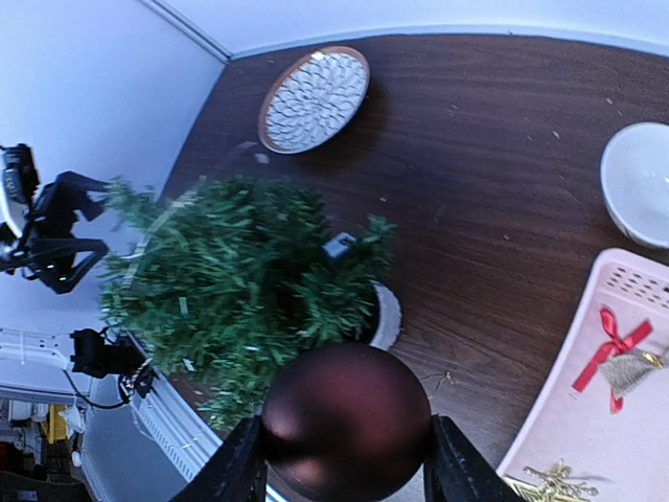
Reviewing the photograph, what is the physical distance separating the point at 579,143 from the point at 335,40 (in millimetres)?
477

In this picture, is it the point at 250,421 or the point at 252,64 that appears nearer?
the point at 250,421

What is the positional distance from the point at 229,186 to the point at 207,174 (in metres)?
0.525

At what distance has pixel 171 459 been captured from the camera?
51.4 centimetres

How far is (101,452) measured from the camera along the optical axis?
66.4 centimetres

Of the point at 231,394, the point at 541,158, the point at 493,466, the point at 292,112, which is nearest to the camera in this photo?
the point at 231,394

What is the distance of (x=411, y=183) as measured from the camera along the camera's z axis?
0.421m

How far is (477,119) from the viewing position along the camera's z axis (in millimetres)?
395

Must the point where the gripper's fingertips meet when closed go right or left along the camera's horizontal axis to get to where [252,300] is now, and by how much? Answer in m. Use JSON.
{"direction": "left", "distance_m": 0.049}

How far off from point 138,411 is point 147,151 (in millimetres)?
598

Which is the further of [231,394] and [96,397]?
[96,397]

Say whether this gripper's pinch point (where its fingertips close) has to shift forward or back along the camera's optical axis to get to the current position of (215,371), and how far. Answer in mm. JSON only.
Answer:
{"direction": "forward", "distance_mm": 100}

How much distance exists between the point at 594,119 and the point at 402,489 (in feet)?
1.517

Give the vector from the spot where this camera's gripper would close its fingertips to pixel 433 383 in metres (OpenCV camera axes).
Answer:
(0.095, 0.085, 0.249)

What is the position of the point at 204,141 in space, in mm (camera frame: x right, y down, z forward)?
(-300, -237, 726)

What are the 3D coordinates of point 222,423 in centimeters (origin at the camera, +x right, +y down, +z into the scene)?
(-7.6, 11.3, 20.3)

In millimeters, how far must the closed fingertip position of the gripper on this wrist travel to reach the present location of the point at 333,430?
22

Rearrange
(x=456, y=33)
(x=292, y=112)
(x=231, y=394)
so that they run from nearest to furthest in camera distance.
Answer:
(x=231, y=394)
(x=456, y=33)
(x=292, y=112)

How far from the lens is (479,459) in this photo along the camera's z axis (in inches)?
2.54

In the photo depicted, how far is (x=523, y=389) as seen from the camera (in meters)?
0.291

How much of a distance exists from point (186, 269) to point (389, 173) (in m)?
0.311

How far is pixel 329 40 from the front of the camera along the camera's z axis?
0.602 m

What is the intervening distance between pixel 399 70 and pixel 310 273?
0.410m

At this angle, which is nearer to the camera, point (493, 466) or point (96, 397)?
point (493, 466)

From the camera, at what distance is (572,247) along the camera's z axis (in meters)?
0.301

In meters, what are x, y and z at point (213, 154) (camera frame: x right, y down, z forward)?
(-0.260, -0.194, 0.685)

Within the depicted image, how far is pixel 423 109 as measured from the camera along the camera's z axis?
17.37 inches
